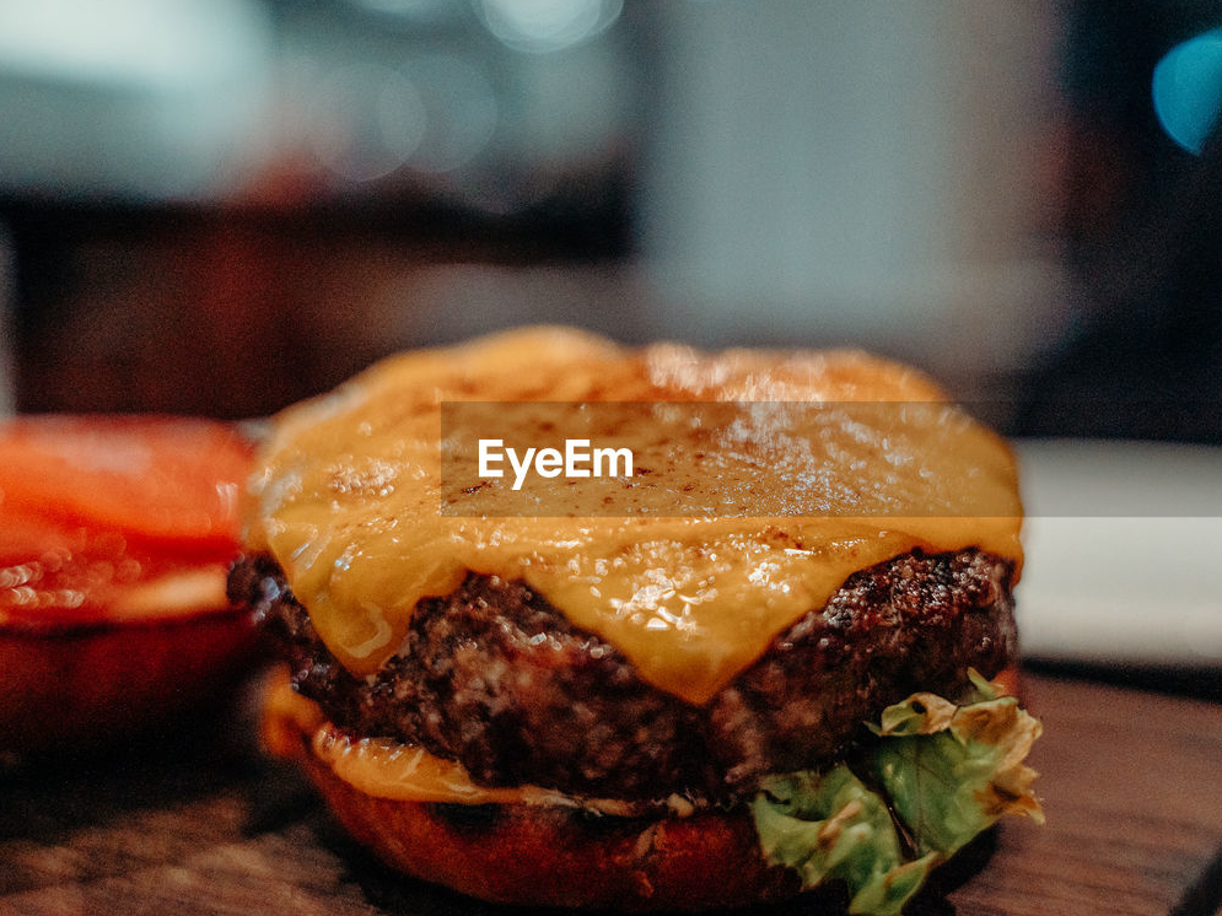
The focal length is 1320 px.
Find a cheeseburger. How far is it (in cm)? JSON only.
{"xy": [646, 624], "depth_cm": 16.5}
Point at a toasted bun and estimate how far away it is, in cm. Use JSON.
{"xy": [542, 842], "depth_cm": 17.6}
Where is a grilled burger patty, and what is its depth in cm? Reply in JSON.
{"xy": [633, 726], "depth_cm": 16.9}
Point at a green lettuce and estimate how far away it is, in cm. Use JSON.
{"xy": [903, 801], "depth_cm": 17.6}
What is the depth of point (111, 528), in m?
0.23
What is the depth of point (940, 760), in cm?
17.8
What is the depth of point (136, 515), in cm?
23.1
